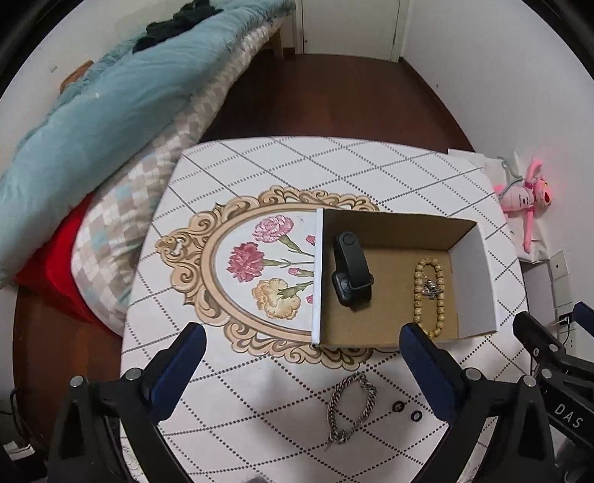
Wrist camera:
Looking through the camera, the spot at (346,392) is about 19.8 cm away.
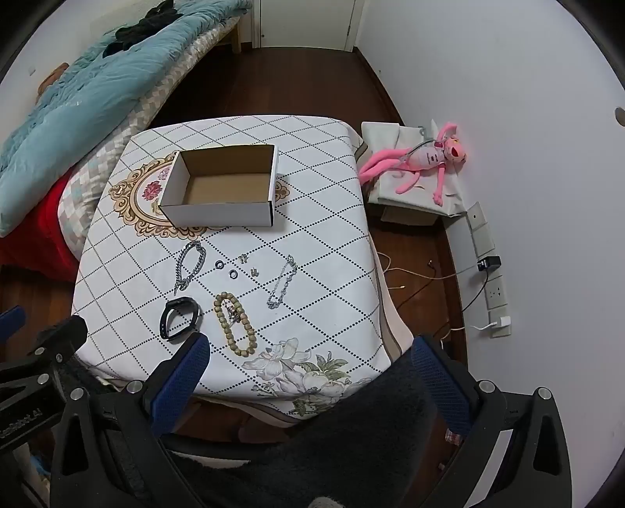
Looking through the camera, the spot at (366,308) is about 35.0 cm away.
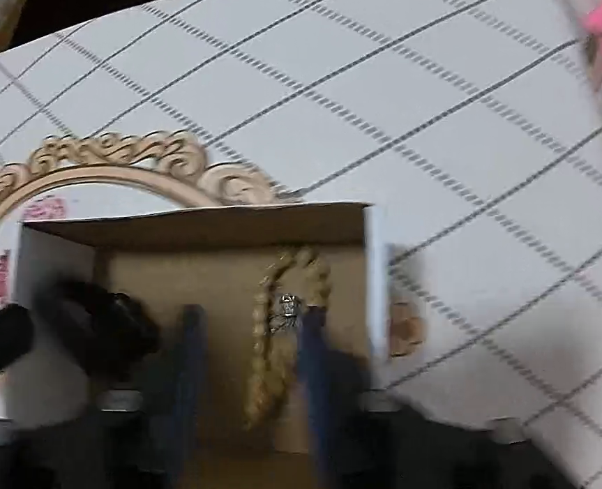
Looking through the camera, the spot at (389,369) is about 21.4 cm away.
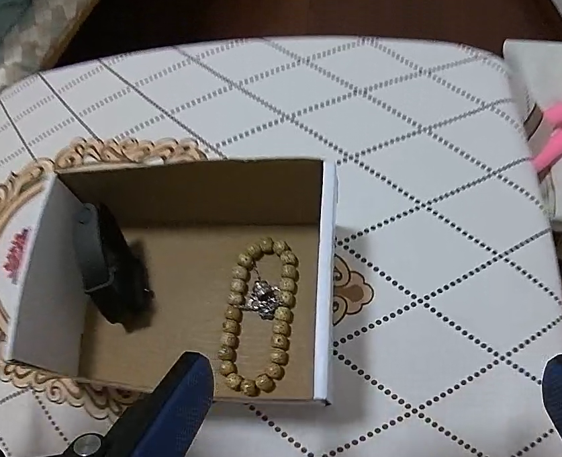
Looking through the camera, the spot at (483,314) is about 22.9 cm away.
